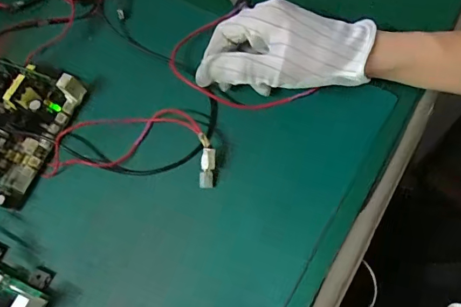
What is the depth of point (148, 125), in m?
0.354
